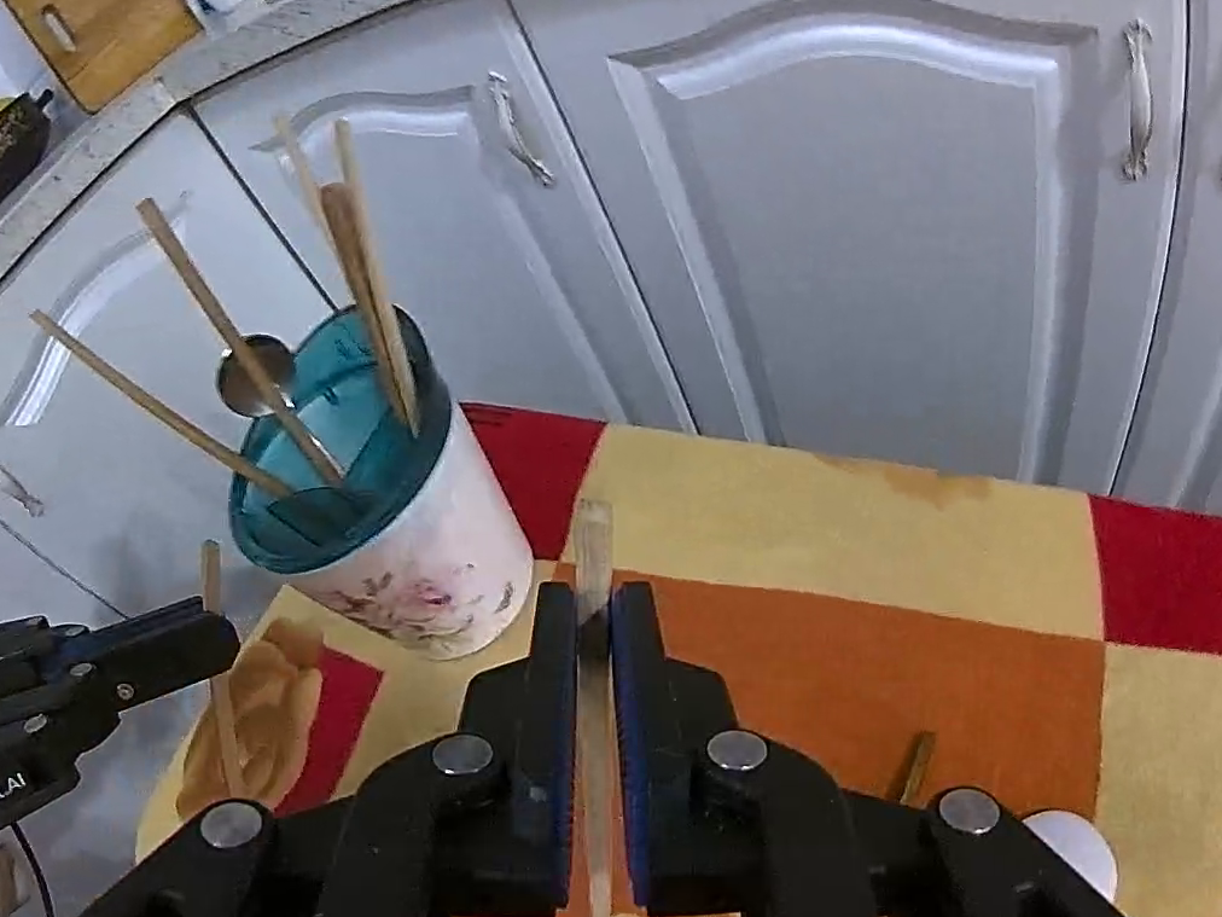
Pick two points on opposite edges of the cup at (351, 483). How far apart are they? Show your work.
Physical size: about 16.0 cm
Edges: (294, 377), (447, 659)
Size in pixels = sqrt((447 - 294)^2 + (659 - 377)^2) = 321 px
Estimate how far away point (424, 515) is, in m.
0.29
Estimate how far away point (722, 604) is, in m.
0.33
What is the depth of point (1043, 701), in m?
0.24
